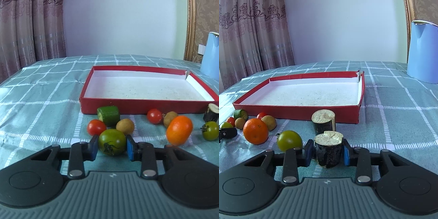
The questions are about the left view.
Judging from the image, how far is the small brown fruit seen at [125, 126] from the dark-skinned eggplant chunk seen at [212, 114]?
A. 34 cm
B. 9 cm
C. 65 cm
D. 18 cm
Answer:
D. 18 cm
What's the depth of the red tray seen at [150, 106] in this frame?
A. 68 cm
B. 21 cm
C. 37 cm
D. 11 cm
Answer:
B. 21 cm
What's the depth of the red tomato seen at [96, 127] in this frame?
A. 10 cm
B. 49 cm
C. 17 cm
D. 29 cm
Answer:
C. 17 cm
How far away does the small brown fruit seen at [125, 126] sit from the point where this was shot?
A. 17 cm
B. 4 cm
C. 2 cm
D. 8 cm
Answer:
A. 17 cm
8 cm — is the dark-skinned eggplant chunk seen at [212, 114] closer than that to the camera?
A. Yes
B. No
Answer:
B. No
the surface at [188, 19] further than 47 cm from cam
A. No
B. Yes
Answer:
B. Yes
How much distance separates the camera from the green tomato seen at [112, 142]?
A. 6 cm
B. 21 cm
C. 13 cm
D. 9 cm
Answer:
C. 13 cm
